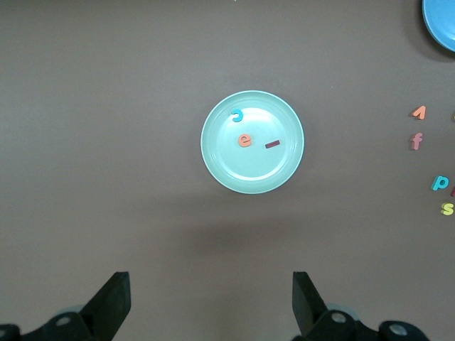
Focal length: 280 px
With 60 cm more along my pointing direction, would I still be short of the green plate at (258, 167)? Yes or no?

no

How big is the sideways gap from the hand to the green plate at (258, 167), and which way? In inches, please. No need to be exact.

right 3

